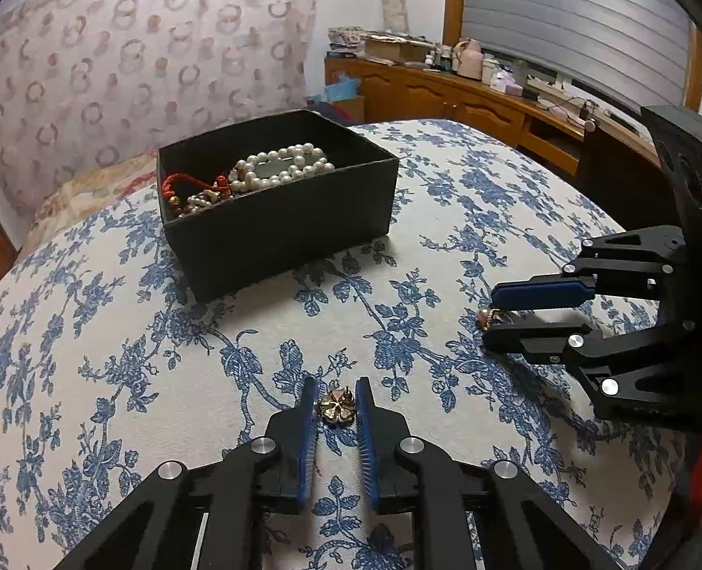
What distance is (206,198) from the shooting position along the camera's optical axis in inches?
8.23

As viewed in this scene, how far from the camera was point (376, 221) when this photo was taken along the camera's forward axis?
18.9cm

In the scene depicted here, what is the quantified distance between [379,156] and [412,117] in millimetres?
1608

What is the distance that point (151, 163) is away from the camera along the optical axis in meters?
0.972

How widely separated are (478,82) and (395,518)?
181.6cm

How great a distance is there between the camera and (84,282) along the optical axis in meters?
0.167

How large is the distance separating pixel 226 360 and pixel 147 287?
0.083 metres

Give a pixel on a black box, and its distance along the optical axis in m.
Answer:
(283, 226), 0.152 m

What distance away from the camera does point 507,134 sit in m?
1.109

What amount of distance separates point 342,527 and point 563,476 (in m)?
0.106

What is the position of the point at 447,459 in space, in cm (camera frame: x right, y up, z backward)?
(2.6, -4.6, -6.9)

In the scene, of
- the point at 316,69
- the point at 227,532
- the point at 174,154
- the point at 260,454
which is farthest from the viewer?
the point at 316,69

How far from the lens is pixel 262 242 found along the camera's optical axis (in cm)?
15.2

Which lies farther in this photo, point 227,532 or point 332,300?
point 332,300

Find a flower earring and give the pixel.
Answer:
(336, 408)

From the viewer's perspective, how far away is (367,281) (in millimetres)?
174

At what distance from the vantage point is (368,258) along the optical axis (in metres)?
0.188

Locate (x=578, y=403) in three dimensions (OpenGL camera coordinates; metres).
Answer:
(0.126, -0.061, -0.124)

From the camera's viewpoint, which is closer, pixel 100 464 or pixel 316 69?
pixel 100 464
